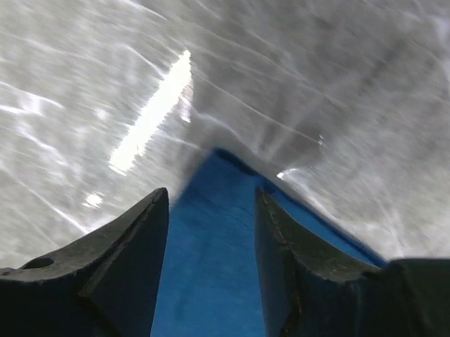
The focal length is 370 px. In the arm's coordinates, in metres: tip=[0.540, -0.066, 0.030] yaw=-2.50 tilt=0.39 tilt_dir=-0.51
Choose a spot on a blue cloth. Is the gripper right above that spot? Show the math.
Blue cloth: at (208, 333)
Spot straight below the gripper: (215, 182)
Error right in the picture ≈ -0.007 m
Error up in the picture ≈ -0.111 m
Picture right, in the arm's axes = (cos(yaw), sin(yaw)) = (cos(-2.50), sin(-2.50)) = (-0.801, -0.598)
Picture up, in the arm's axes = (-sin(yaw), cos(yaw)) = (0.598, -0.801)
Move = error right × picture right + error up × picture up = -0.007 × (-0.801, -0.598) + (-0.111) × (0.598, -0.801) = (-0.061, 0.093) m
Goal = tip + move = (0.540, -0.066) + (-0.061, 0.093) = (0.479, 0.027) m
Distance to move = √((-0.061)² + 0.093²) = 0.111 m
Lined up (within 0.02 m)? 0.111 ≥ 0.02, so no
